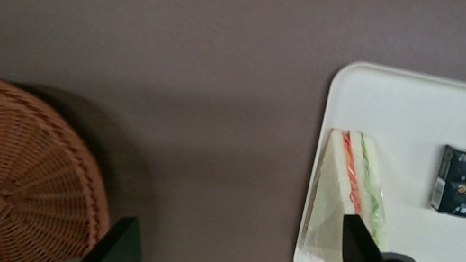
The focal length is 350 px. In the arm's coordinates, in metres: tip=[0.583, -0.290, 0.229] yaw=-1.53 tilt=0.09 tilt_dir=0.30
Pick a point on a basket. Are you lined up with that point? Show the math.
Basket: pixel (51, 196)
Spot straight below the gripper: (279, 133)
Offset right in the image ≈ -0.261 m
Offset up in the image ≈ -0.067 m
Image right, in the arm's axes = (cos(yaw), sin(yaw)) = (cos(-1.53), sin(-1.53)) = (0.041, -0.999)
Image up, in the arm's axes = (-sin(yaw), cos(yaw)) = (0.999, 0.041)
Move = offset right × image right + offset up × image up = -0.261 × (0.041, -0.999) + (-0.067) × (0.999, 0.041) = (-0.078, 0.258) m
New position = tip + move = (0.583, -0.290) + (-0.078, 0.258) = (0.505, -0.032) m
Length of the move = √((-0.078)² + 0.258²) = 0.270 m
Lined up (within 0.02 m)? 0.270 ≥ 0.02, so no
